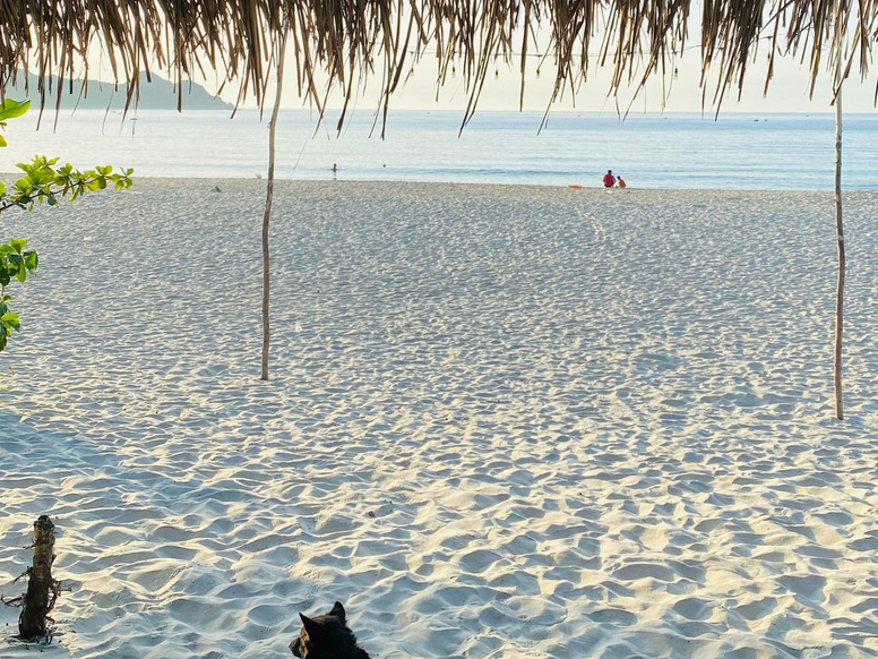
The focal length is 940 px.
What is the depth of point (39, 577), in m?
2.271
